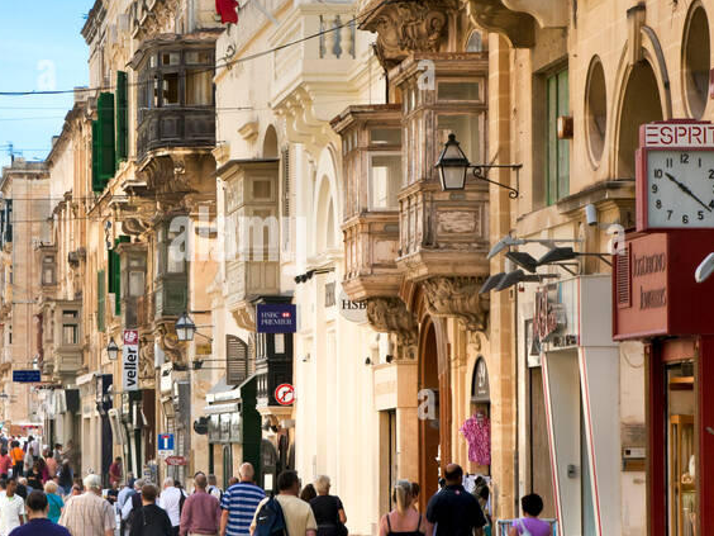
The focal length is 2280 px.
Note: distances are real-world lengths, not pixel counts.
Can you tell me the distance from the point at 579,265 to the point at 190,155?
31.6m

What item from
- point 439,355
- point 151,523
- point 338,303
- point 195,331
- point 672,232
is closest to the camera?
point 672,232

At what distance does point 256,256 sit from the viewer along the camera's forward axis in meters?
45.3

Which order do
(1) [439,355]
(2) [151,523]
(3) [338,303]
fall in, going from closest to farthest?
(2) [151,523] → (1) [439,355] → (3) [338,303]

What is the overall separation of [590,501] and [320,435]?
606 inches

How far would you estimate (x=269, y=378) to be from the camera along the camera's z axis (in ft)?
144

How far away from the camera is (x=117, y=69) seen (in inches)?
2989

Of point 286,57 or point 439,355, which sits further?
point 286,57

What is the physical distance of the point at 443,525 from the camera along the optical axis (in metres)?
21.4

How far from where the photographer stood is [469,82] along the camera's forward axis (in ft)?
96.2

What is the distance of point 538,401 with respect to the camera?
26721 mm

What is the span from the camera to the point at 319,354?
40097 millimetres

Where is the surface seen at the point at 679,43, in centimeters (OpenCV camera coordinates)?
(309, -215, 2216)

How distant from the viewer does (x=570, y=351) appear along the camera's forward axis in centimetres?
2527

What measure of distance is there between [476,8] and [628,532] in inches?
258

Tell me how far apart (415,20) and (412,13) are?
0.39ft

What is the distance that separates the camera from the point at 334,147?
1502 inches

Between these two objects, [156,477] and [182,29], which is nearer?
[156,477]

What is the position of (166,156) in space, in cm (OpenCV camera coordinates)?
(-466, -273, 5572)

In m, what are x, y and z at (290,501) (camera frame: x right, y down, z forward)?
(-0.62, 2.17, 21.22)

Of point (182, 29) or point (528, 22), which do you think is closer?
point (528, 22)

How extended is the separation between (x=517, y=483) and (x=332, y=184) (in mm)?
12186

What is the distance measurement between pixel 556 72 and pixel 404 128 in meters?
3.27
